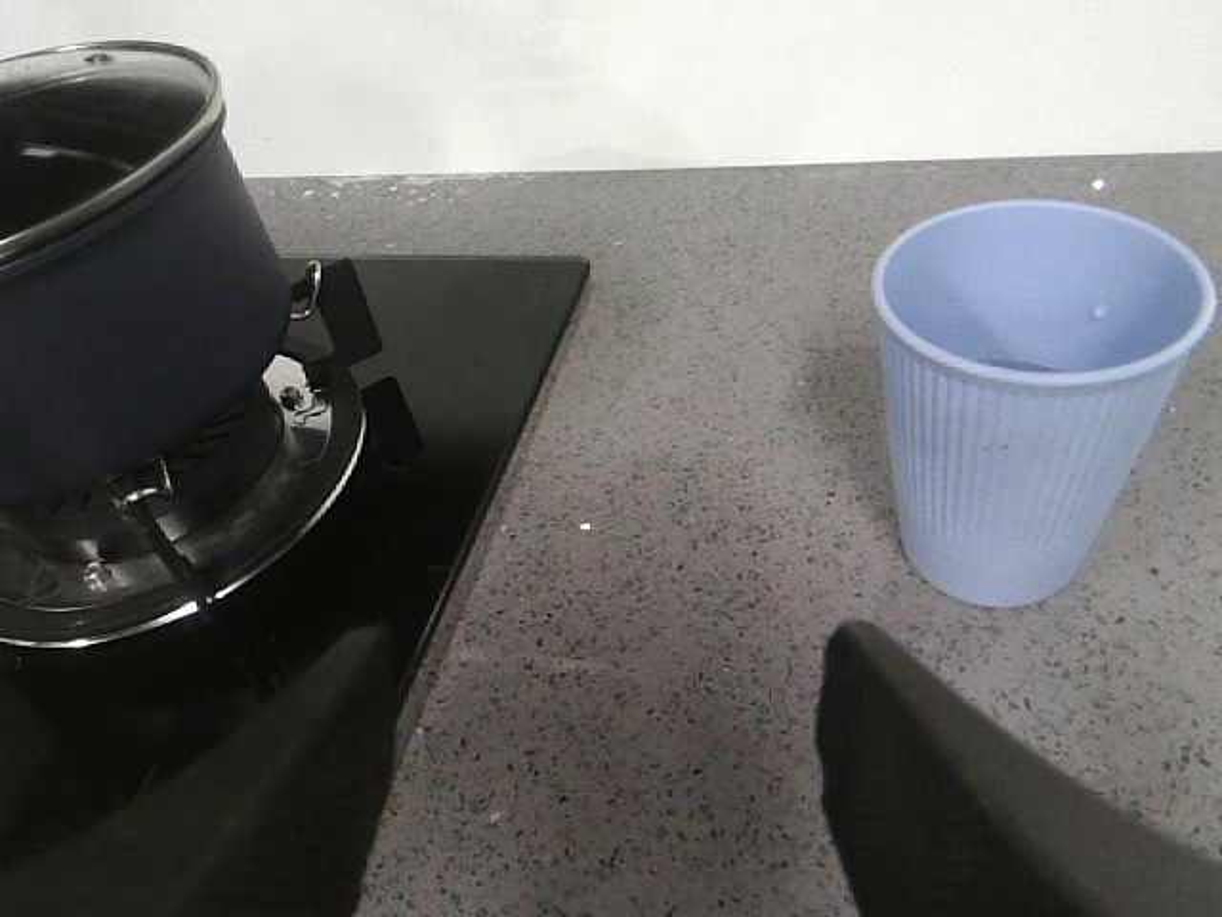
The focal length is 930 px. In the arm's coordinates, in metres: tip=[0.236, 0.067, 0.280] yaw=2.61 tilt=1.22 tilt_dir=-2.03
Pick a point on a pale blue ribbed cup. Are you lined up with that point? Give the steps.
Pale blue ribbed cup: at (1045, 319)
Where the gripper would land, going straight down: below the image
Offset right in the image ≈ 0.118 m
Offset up in the image ≈ 0.169 m
Image right, in the arm's axes = (cos(yaw), sin(yaw)) = (cos(2.61), sin(2.61)) = (-0.862, 0.507)
Image up, in the arm's axes = (-sin(yaw), cos(yaw)) = (-0.507, -0.862)
Move = offset right × image right + offset up × image up = 0.118 × (-0.862, 0.507) + 0.169 × (-0.507, -0.862) = (-0.187, -0.086) m
Goal = tip + move = (0.236, 0.067) + (-0.187, -0.086) = (0.049, -0.019) m
Distance to move = √((-0.187)² + (-0.086)²) = 0.206 m
Lined up (within 0.02 m)? 0.206 ≥ 0.02, so no
